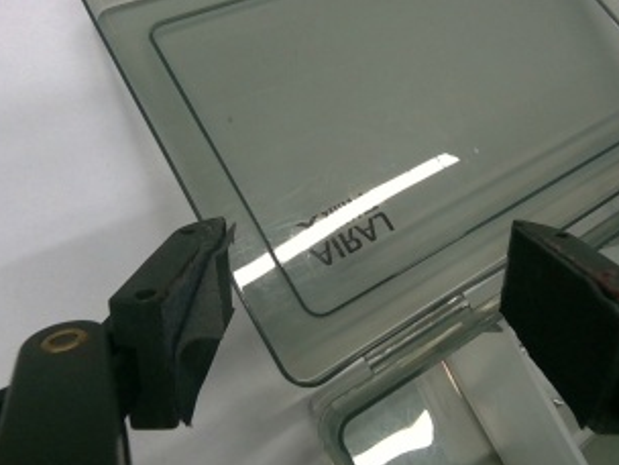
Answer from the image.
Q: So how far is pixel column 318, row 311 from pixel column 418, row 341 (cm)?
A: 3.0
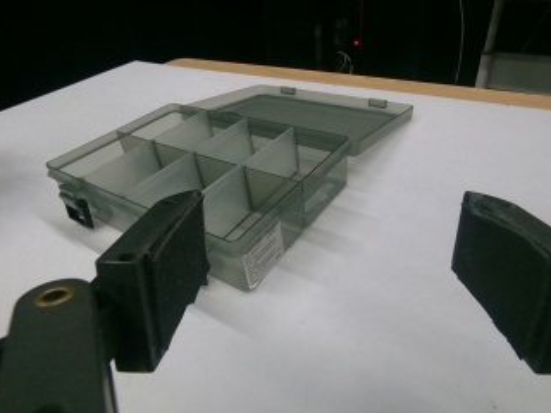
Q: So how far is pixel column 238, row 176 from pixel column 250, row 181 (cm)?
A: 1.0
